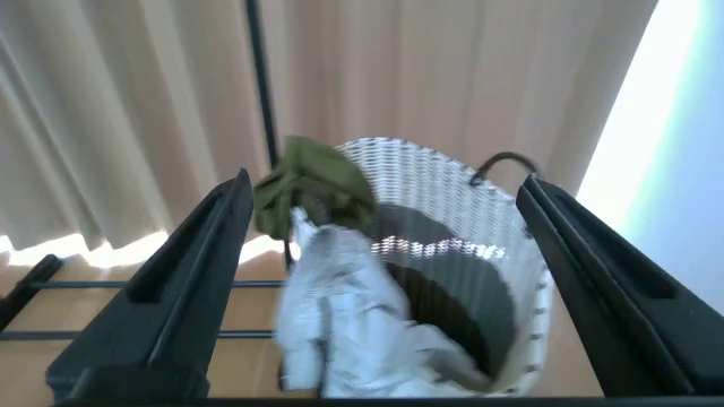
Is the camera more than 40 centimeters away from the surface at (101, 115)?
yes
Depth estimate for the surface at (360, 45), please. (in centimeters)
about 89.7 centimeters
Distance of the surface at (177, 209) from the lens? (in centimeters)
about 112.7 centimeters
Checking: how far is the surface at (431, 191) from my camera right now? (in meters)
about 0.792 meters
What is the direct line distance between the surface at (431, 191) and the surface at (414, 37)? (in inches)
about 15.9 inches
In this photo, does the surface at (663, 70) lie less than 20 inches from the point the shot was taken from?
no
